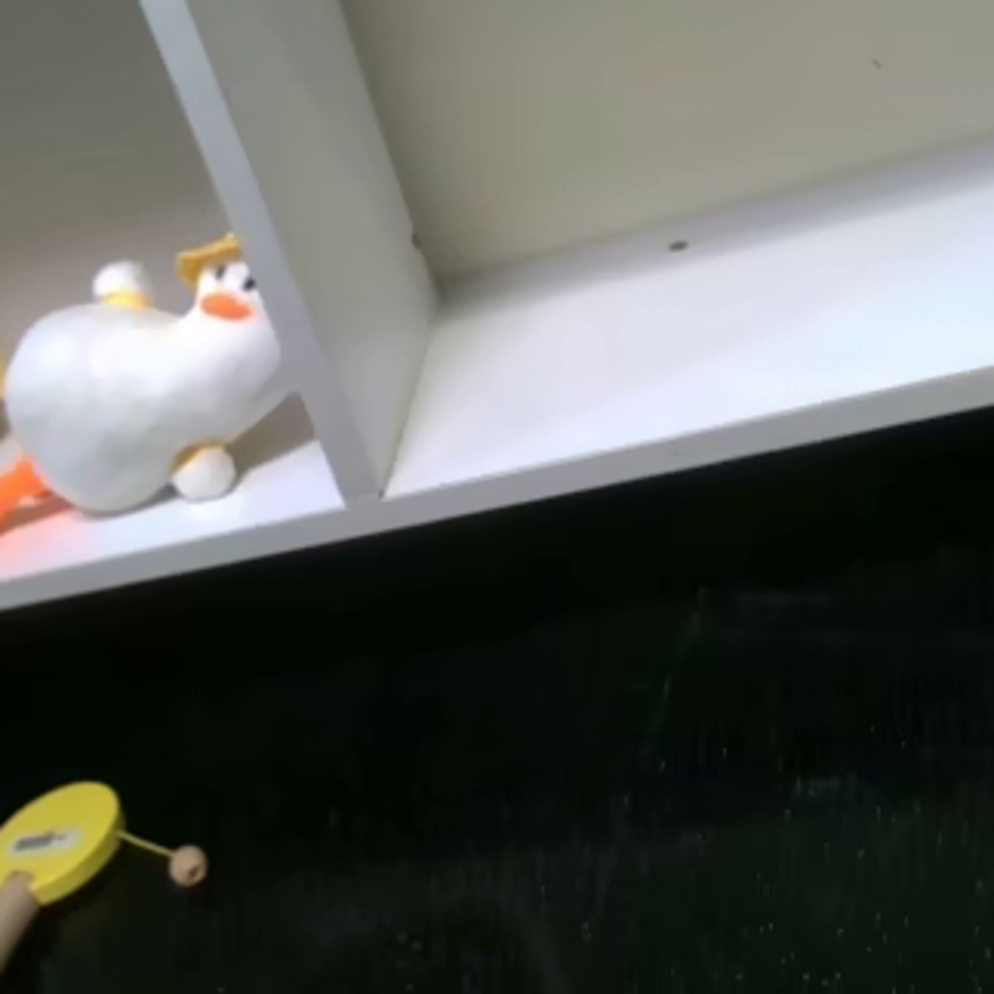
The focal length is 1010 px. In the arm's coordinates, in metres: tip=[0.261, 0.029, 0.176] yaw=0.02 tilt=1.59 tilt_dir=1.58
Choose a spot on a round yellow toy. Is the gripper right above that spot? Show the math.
Round yellow toy: at (63, 838)
Where the gripper would land: below the image
Gap right in the image ≈ -0.189 m
Gap up in the image ≈ 0.172 m
Image right, in the arm's axes = (cos(yaw), sin(yaw)) = (cos(0.02), sin(0.02)) = (1.000, 0.020)
Image up, in the arm's axes = (-sin(yaw), cos(yaw)) = (-0.020, 1.000)
Move = gap right × image right + gap up × image up = -0.189 × (1.000, 0.020) + 0.172 × (-0.020, 1.000) = (-0.192, 0.168) m
New position = tip + move = (0.261, 0.029) + (-0.192, 0.168) = (0.069, 0.197) m
Distance to move = √((-0.192)² + 0.168²) = 0.255 m
Lined up (within 0.02 m)? 0.255 ≥ 0.02, so no
